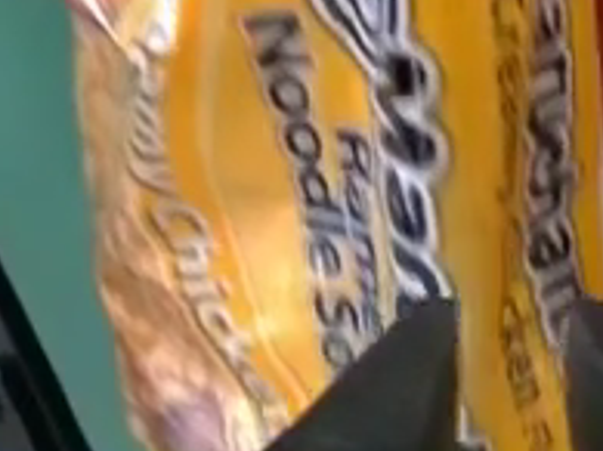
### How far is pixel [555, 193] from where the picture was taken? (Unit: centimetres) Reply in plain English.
Maybe 13.7 cm.

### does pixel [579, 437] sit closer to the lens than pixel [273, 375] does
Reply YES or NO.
YES

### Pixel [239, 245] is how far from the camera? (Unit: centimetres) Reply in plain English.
I'd say 15.3 cm.

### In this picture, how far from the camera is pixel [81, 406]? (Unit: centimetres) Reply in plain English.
About 25.8 cm.

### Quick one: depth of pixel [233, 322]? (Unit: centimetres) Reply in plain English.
Depth: 16.0 cm.

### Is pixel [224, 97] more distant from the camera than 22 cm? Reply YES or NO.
NO

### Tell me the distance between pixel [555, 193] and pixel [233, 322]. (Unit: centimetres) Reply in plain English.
That's roughly 5.5 cm.

